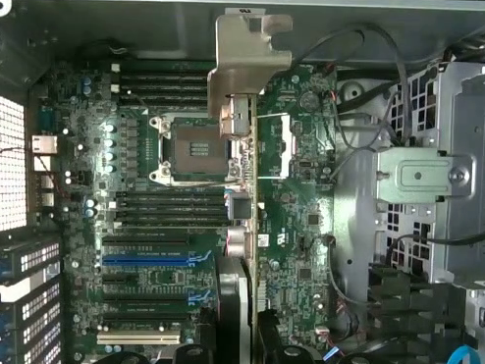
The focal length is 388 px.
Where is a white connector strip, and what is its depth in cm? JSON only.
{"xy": [139, 338], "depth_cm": 40.1}
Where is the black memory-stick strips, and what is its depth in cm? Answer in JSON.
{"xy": [167, 208], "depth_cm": 40.5}
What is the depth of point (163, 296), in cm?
41.1
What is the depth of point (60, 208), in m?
0.401
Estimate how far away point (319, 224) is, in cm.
41.4
